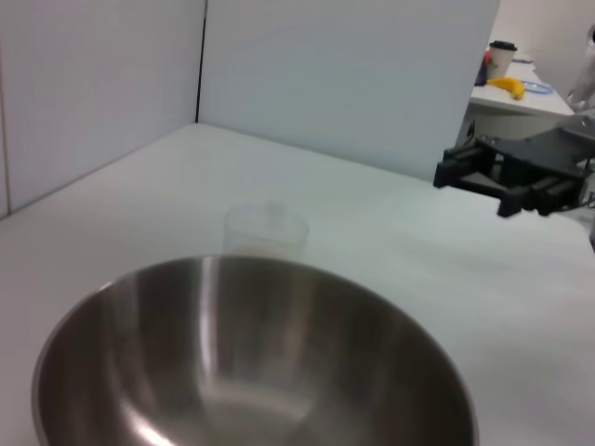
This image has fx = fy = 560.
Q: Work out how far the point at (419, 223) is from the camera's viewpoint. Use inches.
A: About 27.6 in.
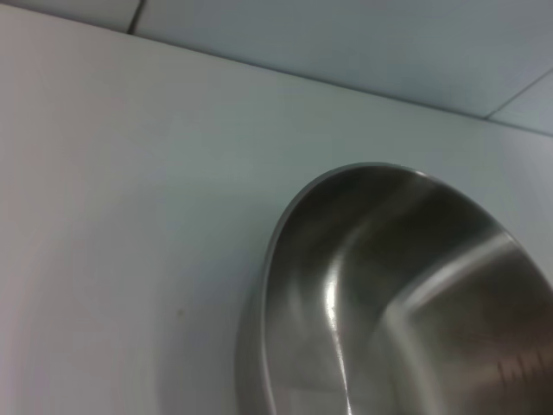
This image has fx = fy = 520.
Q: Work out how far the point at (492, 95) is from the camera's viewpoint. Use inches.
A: About 21.5 in.
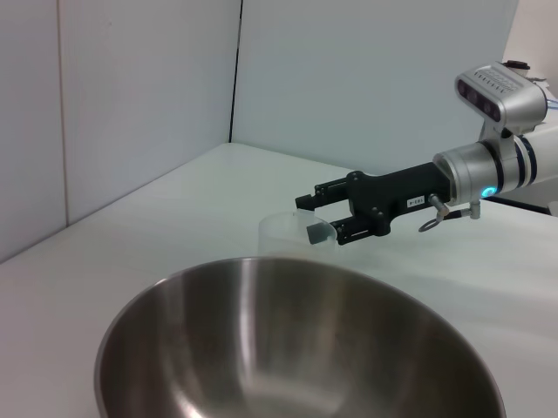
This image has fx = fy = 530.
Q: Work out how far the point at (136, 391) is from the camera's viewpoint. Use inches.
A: About 12.4 in.
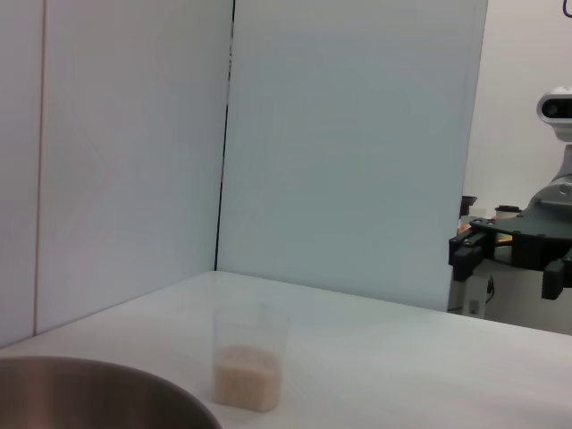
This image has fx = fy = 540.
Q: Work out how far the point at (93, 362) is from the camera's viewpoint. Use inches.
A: About 13.9 in.
